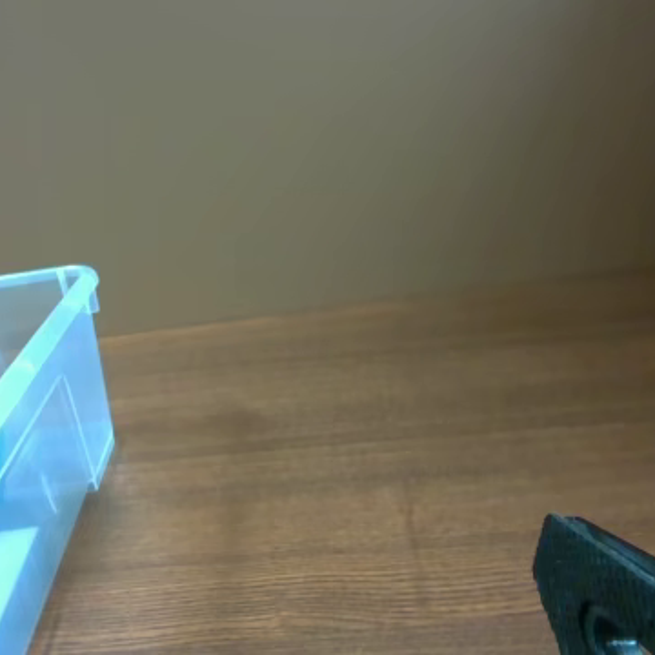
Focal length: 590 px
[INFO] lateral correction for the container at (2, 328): left
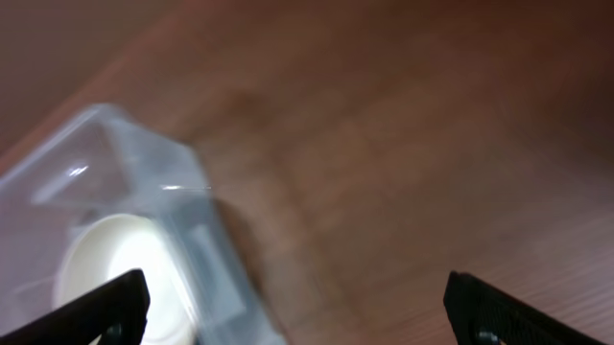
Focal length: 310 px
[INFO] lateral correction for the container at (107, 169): left
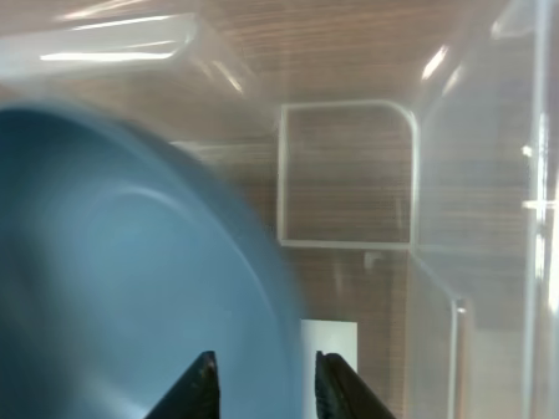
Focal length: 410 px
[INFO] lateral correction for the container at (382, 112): right
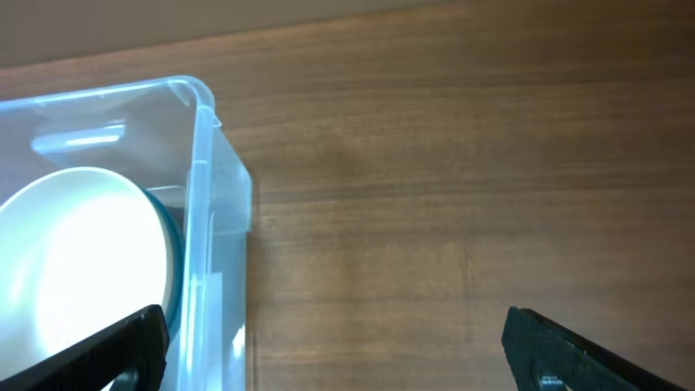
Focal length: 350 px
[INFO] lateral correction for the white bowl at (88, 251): left
